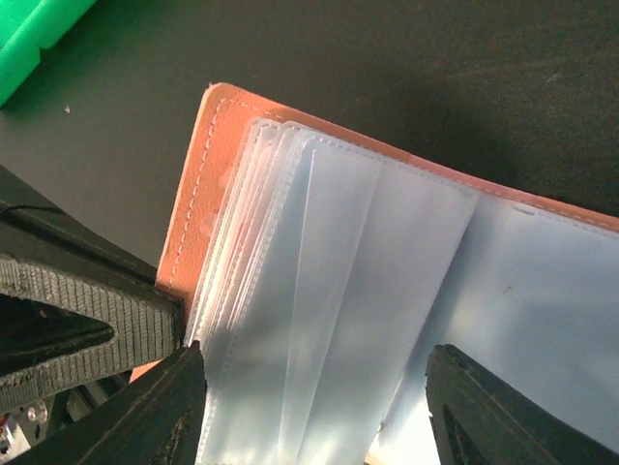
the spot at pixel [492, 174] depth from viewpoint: 116 mm
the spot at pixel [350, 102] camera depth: 145 mm
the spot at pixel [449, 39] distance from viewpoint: 124 mm
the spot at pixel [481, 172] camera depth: 117 mm
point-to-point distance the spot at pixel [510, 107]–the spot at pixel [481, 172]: 21 mm
